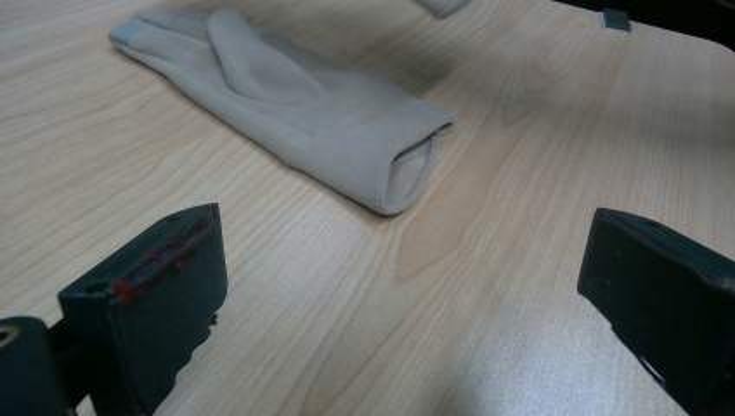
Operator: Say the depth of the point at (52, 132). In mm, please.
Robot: ~197 mm.
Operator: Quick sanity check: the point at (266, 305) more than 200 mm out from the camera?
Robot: Nope.
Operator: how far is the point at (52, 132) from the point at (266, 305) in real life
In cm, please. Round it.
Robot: ~16 cm.
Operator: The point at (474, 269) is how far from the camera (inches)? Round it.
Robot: ~6 in.
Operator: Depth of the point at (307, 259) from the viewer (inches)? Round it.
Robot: ~6 in.
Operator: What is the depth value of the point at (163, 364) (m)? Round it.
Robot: ~0.06 m.
